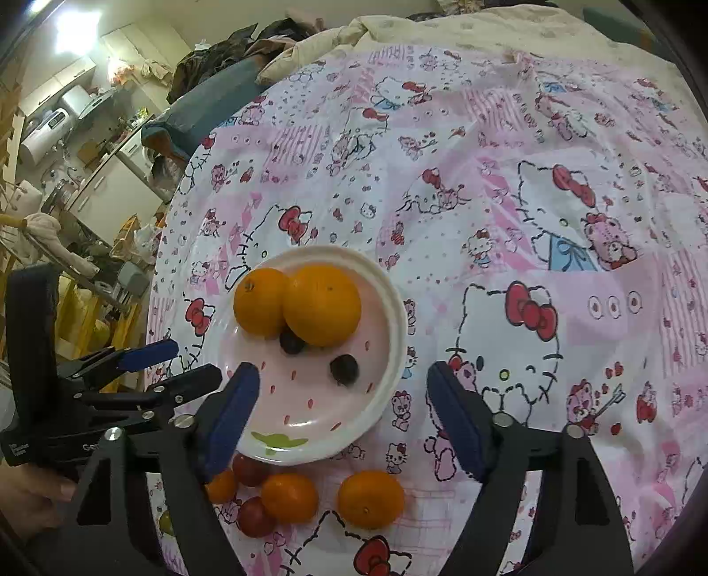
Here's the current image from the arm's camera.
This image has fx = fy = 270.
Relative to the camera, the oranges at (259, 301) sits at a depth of 9 inches.
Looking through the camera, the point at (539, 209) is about 8 inches away.
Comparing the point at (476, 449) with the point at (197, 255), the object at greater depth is the point at (197, 255).
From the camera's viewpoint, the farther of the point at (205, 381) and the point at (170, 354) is the point at (170, 354).
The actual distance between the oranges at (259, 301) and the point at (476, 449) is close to 8 inches.
